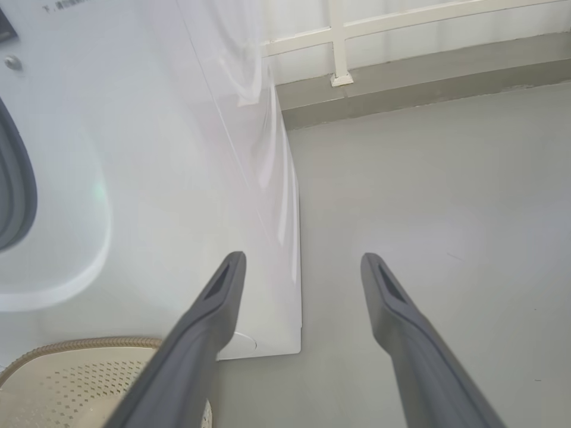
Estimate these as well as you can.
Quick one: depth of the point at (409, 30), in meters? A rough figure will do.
Its depth is about 1.02 m.

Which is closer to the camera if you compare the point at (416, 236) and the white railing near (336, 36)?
The closer one is the point at (416, 236).

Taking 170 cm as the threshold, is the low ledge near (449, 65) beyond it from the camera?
No.

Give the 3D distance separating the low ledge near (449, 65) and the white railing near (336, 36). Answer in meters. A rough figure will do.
Roughly 0.38 m.

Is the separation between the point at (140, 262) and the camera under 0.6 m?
Yes.

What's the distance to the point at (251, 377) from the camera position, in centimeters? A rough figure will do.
Maybe 43 cm.

